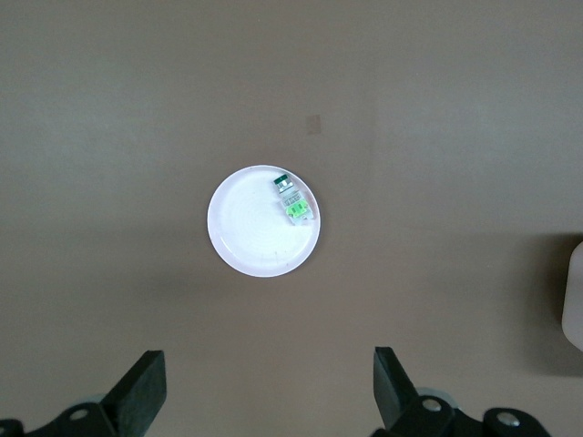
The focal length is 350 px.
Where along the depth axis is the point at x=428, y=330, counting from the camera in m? approx. 0.614 m
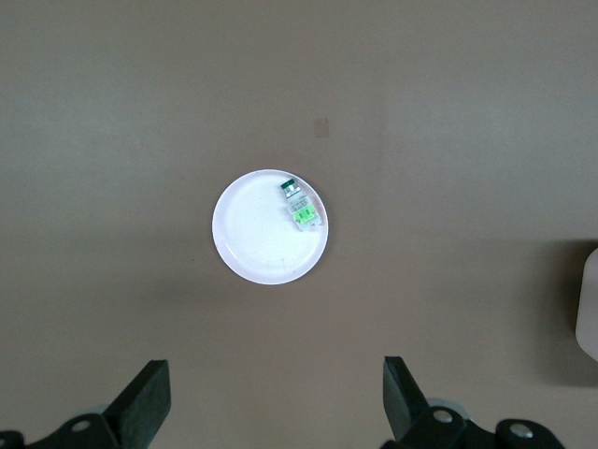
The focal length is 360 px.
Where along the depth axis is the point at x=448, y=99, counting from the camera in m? approx. 0.561 m
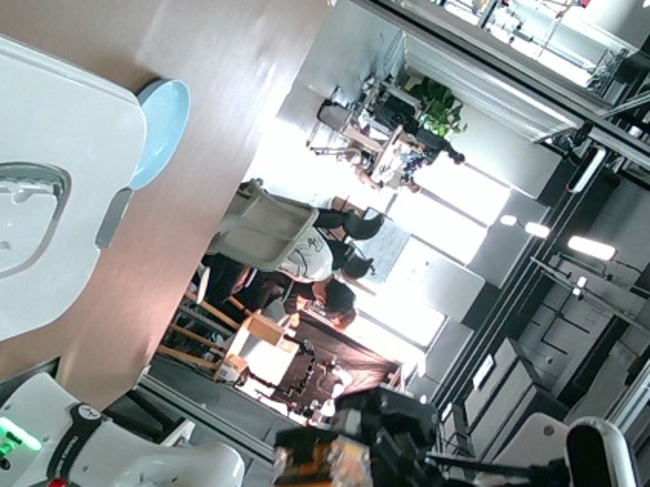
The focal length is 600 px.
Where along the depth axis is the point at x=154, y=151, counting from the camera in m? approx. 0.979 m
